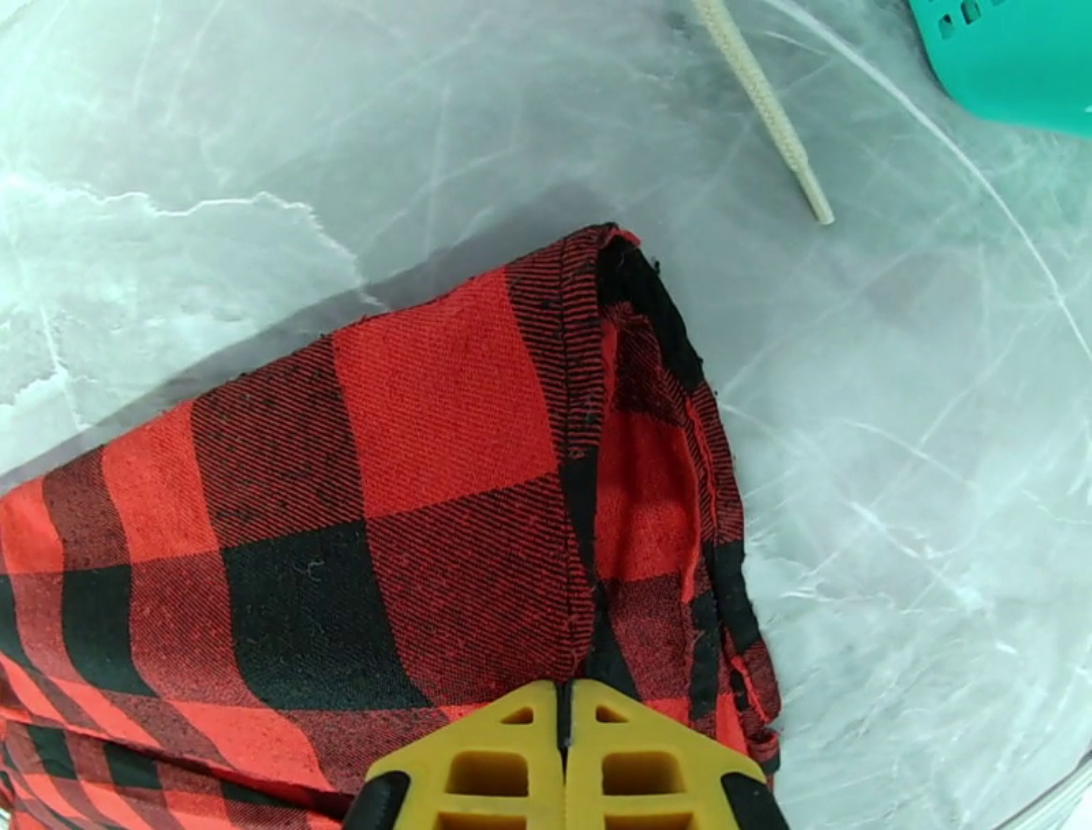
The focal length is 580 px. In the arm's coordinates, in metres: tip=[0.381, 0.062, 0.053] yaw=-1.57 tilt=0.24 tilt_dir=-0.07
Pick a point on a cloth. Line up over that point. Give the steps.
Cloth: pixel (471, 497)
Where the gripper would land: (573, 670)
Gap right in the image ≈ -0.018 m
Gap up in the image ≈ 0.031 m
Image right, in the arm's axes = (cos(yaw), sin(yaw)) = (cos(-1.57), sin(-1.57)) = (0.001, -1.000)
Image up, in the arm's axes = (-sin(yaw), cos(yaw)) = (1.000, 0.001)
Move = gap right · image right + gap up · image up = -0.018 · (0.001, -1.000) + 0.031 · (1.000, 0.001) = (0.031, 0.018) m
Target = tip + move = (0.381, 0.062) + (0.031, 0.018) = (0.412, 0.080) m
Length of the move = √(0.031² + 0.018²) = 0.036 m
Lined up to begin with (within 0.02 m)? 0.036 ≥ 0.02, so no
